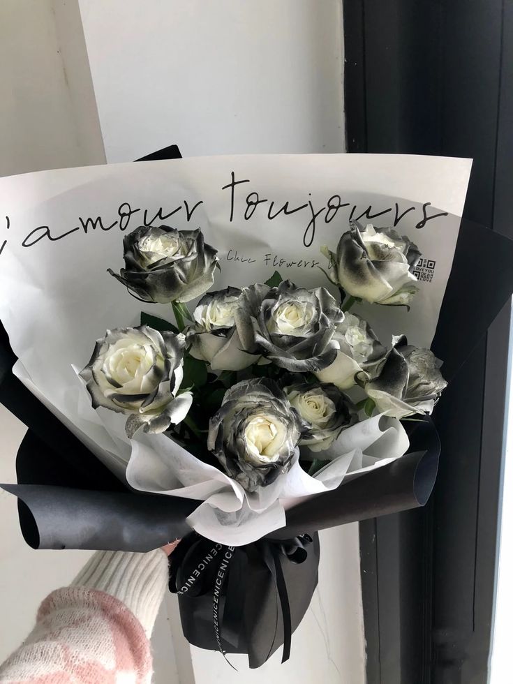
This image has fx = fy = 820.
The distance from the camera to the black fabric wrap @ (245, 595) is 67.4 cm.
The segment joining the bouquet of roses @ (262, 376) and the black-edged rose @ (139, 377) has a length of 11.7 cm.
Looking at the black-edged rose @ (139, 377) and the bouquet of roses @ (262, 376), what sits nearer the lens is the black-edged rose.
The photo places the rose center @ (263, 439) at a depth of 53.3 cm.
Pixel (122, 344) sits 53.9 cm from the camera.
